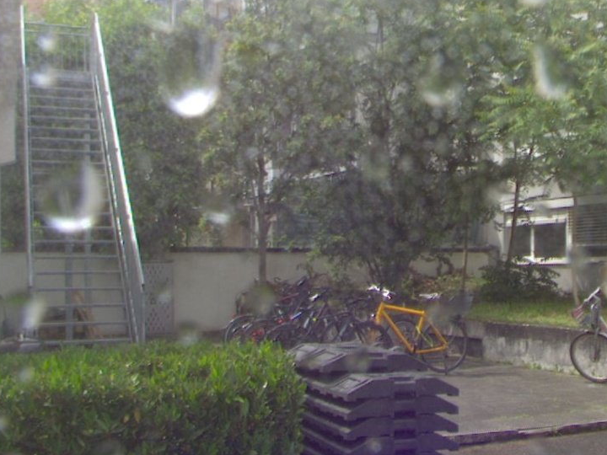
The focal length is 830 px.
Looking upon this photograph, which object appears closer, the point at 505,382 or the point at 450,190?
the point at 505,382

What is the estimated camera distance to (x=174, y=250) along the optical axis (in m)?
17.6

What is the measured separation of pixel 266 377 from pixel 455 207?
383 inches

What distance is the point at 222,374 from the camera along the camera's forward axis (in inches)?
171

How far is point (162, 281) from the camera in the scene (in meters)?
16.8

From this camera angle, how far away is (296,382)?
4807 millimetres

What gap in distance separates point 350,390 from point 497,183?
9505 mm

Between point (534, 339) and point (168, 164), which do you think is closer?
point (534, 339)

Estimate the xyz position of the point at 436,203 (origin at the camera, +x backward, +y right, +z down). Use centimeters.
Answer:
(-1500, 243, -41)

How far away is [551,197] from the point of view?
1855 centimetres

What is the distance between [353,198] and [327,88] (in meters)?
1.86

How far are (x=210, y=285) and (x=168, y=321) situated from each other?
1.42m

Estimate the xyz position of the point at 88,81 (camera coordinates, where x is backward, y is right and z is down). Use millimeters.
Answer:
(-13953, -3525, -2308)

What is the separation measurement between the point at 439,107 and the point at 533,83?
1630 mm

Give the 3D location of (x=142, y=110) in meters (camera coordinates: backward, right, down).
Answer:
(-17.19, -3.28, -2.28)

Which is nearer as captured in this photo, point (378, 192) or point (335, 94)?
point (335, 94)

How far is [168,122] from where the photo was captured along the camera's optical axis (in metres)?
17.4

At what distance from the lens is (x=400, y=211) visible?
1509cm

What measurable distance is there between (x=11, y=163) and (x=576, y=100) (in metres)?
8.17

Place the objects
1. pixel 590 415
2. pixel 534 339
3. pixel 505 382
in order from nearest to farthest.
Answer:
1. pixel 590 415
2. pixel 505 382
3. pixel 534 339

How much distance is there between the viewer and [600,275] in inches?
677

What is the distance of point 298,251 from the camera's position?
728 inches

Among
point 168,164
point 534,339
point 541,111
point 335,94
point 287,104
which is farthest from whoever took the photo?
point 168,164
